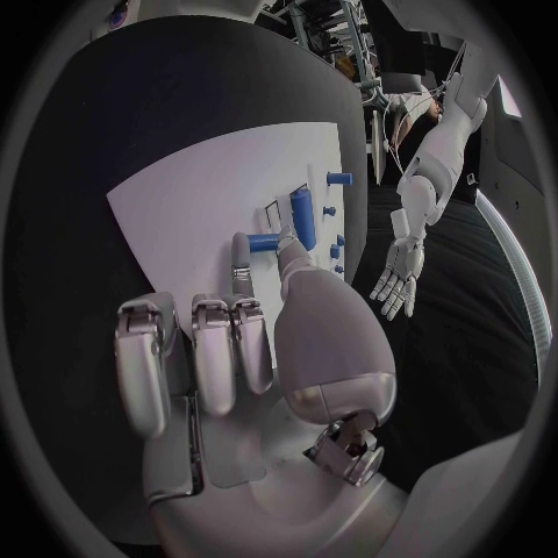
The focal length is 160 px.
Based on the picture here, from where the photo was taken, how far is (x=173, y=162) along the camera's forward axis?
93mm

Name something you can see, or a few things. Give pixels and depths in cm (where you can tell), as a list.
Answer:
- small pegs (340, 178): 23.8 cm
- blue pin (263, 241)
- board (186, 208): 10.9 cm
- cylinder (302, 213): 17.9 cm

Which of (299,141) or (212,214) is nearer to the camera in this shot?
(212,214)

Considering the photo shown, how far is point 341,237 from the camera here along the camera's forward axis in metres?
0.328

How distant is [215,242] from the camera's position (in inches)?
5.30

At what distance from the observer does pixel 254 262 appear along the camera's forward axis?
0.173m

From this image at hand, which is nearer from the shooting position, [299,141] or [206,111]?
[206,111]

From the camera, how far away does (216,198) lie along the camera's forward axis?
0.127 meters

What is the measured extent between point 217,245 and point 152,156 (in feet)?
0.272

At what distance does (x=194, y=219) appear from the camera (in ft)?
0.380

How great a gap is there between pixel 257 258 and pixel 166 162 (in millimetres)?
119

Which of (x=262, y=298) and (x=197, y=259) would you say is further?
(x=262, y=298)

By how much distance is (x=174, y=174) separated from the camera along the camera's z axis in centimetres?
9.6

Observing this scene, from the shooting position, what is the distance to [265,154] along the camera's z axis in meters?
0.154

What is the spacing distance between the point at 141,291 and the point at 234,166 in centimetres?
11.9

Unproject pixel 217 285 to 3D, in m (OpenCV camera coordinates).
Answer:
(-0.055, 0.005, 0.144)

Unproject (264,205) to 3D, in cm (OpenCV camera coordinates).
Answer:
(-1.2, -6.5, 16.7)
